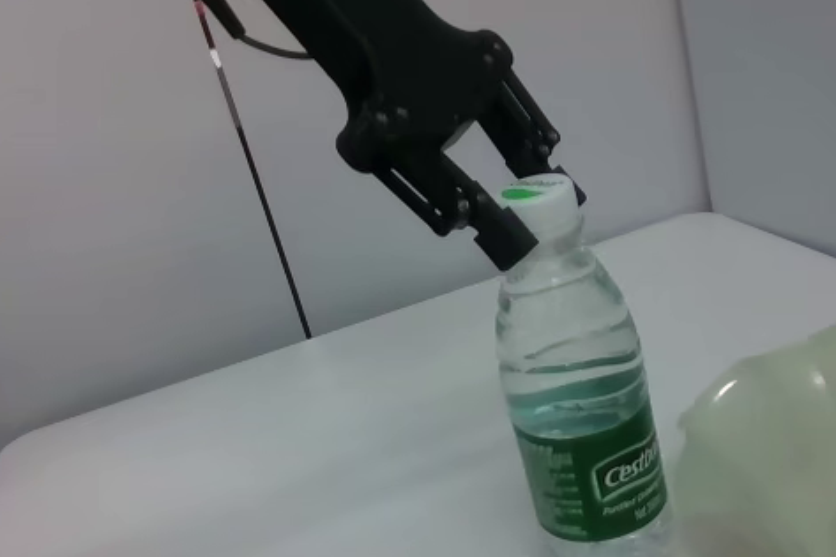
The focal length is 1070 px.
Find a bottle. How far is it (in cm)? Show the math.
Pixel: (591, 412)
Endpoints: (504, 394), (643, 368)
Span in the image = √((643 − 504)² + (394 − 368)²) = 141 px
Real span ≈ 5.8 cm
Depth = focal length × real span / span in the image = 1070 × 5.8 / 141 = 44.0 cm
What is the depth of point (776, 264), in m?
0.785
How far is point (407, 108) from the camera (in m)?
0.385
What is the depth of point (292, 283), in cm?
88.0
